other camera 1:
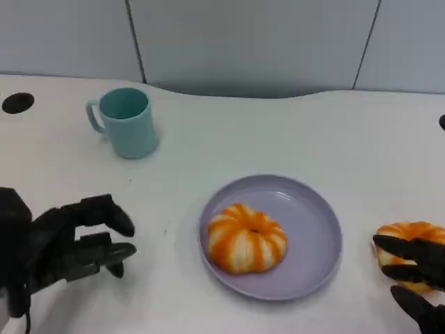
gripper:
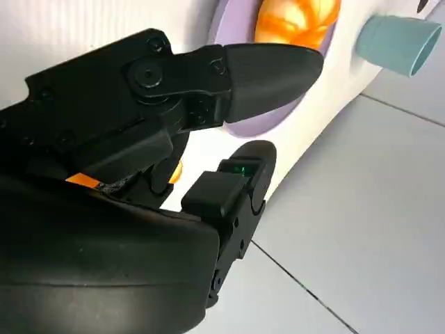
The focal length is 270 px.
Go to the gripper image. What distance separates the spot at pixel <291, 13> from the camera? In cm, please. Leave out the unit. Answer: 23.6
